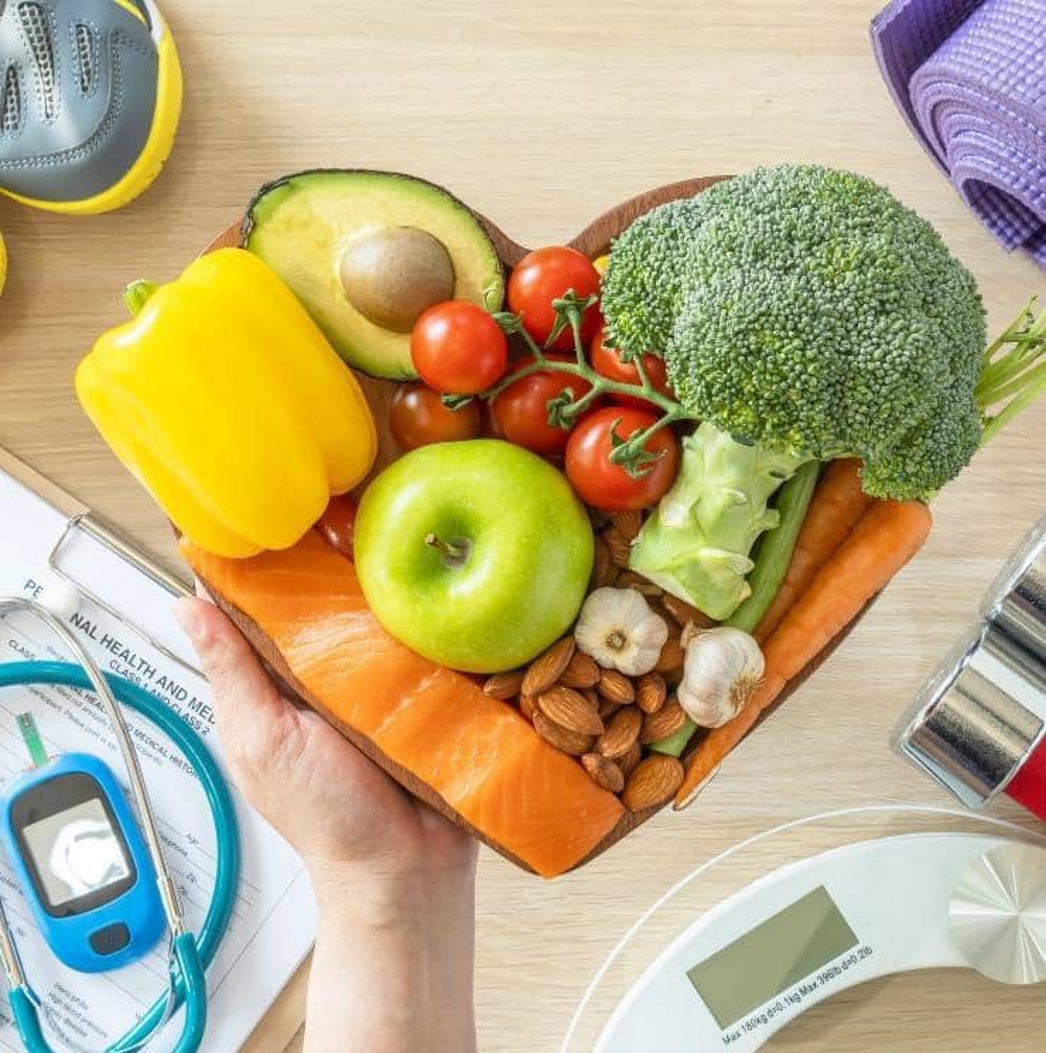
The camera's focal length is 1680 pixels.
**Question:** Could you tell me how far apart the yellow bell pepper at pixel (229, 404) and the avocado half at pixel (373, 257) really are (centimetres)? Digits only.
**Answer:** 7

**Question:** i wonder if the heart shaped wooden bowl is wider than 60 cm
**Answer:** no

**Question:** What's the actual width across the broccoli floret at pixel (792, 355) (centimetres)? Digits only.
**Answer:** 13

